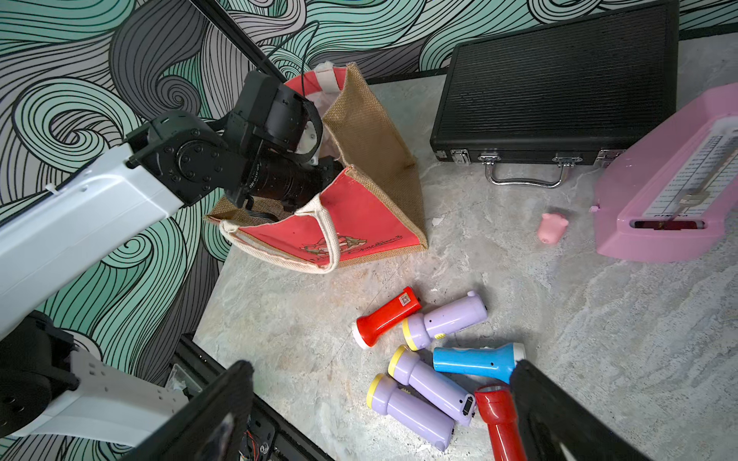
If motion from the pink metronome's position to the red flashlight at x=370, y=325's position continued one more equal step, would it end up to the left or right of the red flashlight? left
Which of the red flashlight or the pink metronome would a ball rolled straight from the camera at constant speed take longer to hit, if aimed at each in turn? the red flashlight
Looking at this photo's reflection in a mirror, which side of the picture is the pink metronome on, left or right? left
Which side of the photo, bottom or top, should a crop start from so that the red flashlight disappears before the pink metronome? bottom
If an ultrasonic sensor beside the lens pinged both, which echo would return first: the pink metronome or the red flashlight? the pink metronome
